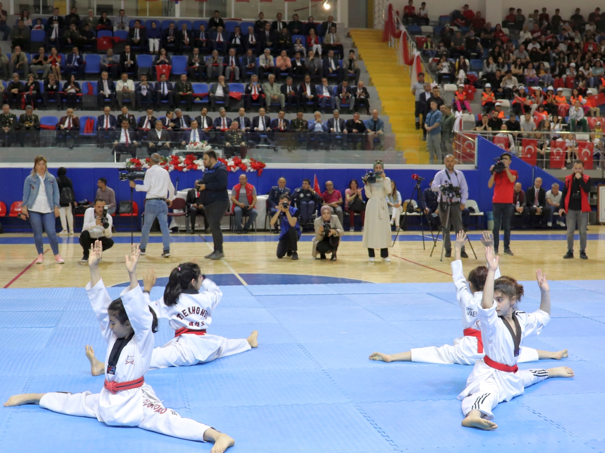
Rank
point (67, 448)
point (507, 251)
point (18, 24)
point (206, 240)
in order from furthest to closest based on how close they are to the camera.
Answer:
point (18, 24) → point (206, 240) → point (507, 251) → point (67, 448)

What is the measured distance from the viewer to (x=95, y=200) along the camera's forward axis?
19.1 metres

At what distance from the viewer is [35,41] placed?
2559cm

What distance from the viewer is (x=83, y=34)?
2568 centimetres

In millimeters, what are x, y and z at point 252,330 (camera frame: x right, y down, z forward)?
(-524, 1090, 7490)

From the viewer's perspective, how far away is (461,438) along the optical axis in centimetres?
444

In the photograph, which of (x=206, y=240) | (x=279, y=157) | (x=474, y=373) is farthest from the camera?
(x=279, y=157)

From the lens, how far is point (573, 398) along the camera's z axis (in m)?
5.23

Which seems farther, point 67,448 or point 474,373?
point 474,373

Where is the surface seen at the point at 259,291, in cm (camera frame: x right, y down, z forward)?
(-59, 90, 985)

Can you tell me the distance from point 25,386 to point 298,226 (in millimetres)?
12420

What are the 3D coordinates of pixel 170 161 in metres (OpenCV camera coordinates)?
(-3.52, -1.74, 19.09)

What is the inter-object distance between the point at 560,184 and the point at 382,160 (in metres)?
5.16

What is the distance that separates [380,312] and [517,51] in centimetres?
2270

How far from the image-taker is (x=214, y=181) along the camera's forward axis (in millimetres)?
12988

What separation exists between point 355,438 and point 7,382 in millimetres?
2832

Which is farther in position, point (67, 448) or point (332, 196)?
point (332, 196)

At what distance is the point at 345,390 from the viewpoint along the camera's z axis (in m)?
5.40

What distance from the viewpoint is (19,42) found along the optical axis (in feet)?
81.5

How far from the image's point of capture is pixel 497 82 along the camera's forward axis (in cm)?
2554

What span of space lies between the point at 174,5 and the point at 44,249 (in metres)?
17.4

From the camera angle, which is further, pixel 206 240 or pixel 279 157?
pixel 279 157

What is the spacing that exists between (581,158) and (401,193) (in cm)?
557
